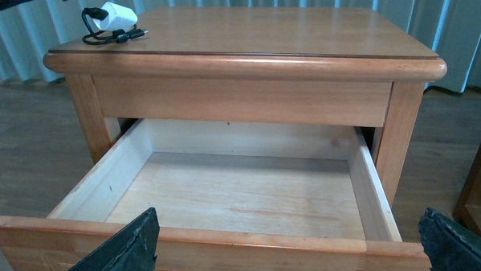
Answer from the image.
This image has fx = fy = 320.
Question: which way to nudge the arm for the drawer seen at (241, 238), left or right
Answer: Left.

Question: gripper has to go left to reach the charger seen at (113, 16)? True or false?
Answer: True.

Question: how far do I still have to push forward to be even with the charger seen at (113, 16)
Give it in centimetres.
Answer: 36.0cm.

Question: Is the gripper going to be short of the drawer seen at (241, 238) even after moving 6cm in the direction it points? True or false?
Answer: True.

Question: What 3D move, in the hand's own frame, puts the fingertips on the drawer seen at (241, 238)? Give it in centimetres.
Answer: 2.1cm left, 12.5cm down, 10.9cm forward.

